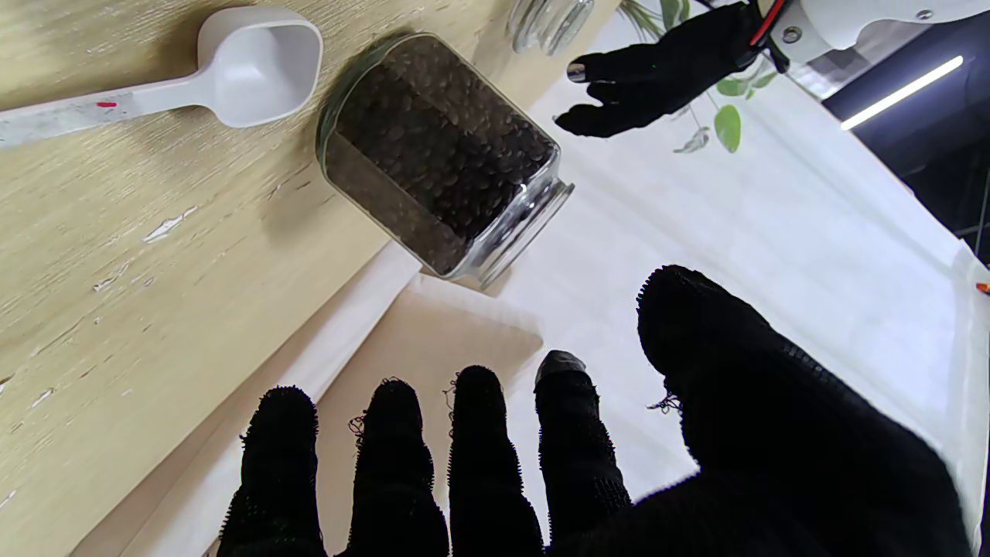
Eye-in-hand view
Query: Work out how far the white plastic scoop at (252, 83) is from the camera's viewpoint.
Result: around 15.9 centimetres
Query: How far does the camera sit from the jar at (435, 153)?
Result: around 23.6 centimetres
Query: How wide is the jar at (435, 153) from the gripper's point of view?
Result: around 14.2 centimetres
